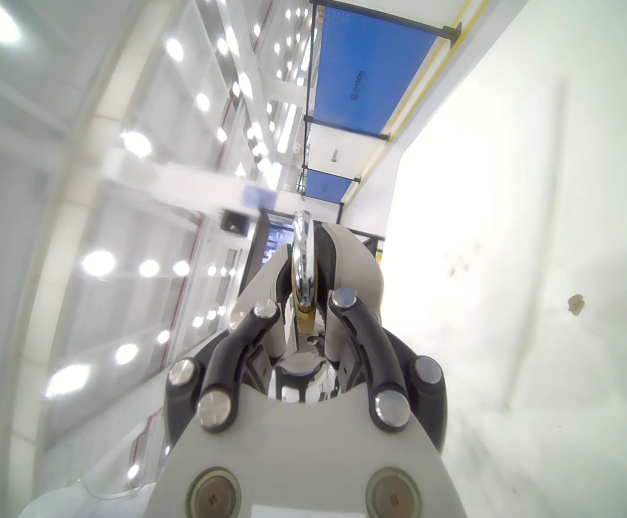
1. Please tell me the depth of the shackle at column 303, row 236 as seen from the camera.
Looks like 10.7 centimetres.
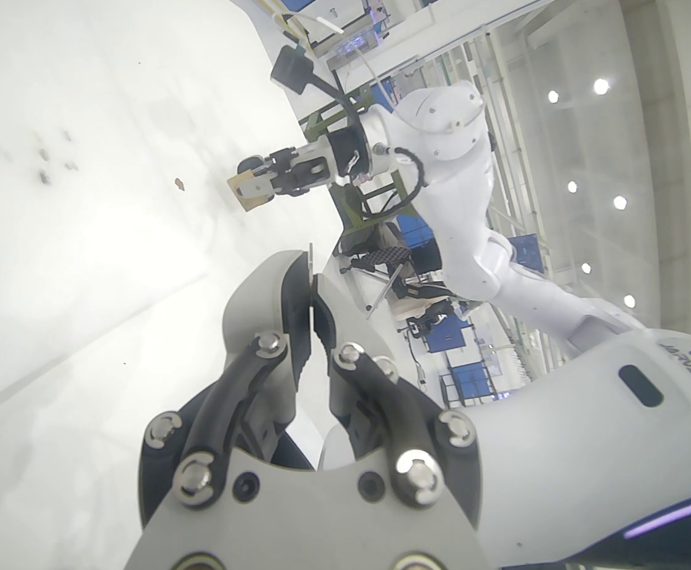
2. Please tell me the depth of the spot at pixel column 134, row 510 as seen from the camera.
Looks like 17.8 centimetres.
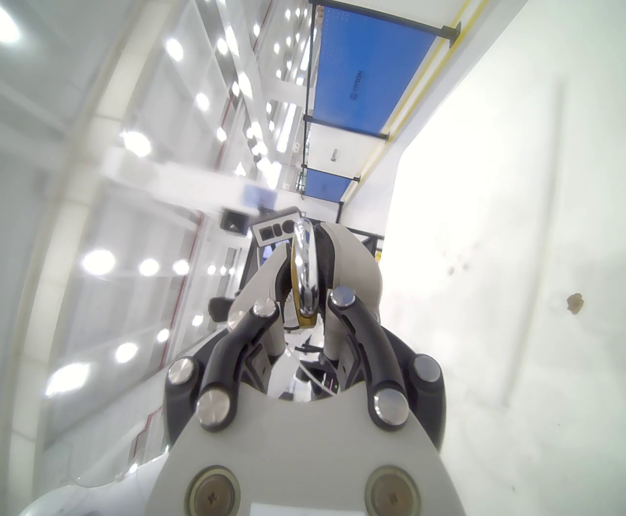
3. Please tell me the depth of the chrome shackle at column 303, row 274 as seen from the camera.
Looks like 10.0 centimetres.
